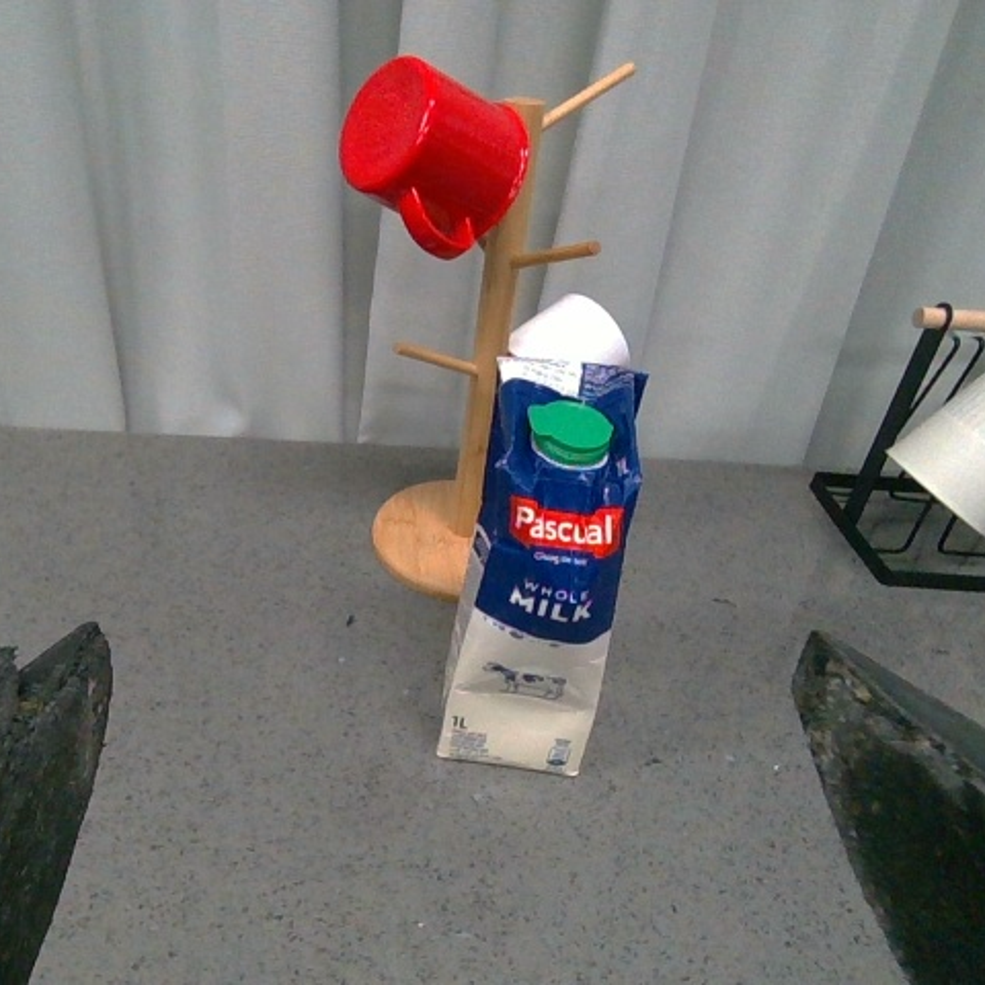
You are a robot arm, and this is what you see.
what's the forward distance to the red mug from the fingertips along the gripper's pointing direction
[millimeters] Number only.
328
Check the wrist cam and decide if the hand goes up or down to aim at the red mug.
up
